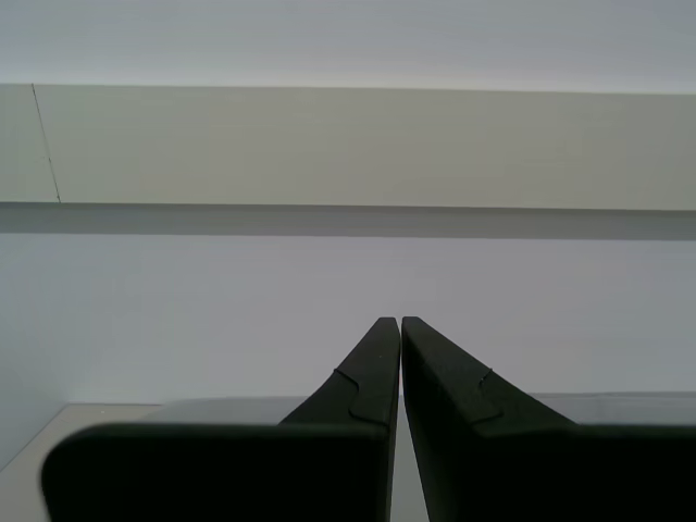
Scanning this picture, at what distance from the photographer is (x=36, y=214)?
1.624 ft

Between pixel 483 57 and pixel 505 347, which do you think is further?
pixel 505 347

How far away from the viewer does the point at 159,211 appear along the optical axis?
495mm

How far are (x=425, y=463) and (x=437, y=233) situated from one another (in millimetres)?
443

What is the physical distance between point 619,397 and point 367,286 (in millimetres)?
389

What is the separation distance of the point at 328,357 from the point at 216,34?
0.393 meters

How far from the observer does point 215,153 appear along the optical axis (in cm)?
43.5

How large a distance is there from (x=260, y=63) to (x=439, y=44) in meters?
0.180

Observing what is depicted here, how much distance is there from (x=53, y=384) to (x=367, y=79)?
573 mm

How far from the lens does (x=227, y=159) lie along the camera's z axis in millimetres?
437

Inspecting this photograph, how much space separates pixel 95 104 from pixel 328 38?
24.0cm

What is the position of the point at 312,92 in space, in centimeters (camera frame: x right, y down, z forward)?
(-4.3, -16.8, 41.4)

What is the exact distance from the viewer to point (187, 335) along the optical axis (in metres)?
0.554

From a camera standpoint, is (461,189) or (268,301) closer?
(461,189)

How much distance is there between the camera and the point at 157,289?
0.530 metres

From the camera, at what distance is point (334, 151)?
0.435m

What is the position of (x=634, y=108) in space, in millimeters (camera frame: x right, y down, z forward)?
(280, -159, 425)

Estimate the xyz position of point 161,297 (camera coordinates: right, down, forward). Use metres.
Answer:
(-0.245, 0.040, 0.534)

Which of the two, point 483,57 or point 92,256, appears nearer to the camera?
point 483,57

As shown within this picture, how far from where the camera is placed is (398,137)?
43.1cm

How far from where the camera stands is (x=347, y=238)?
0.510 metres
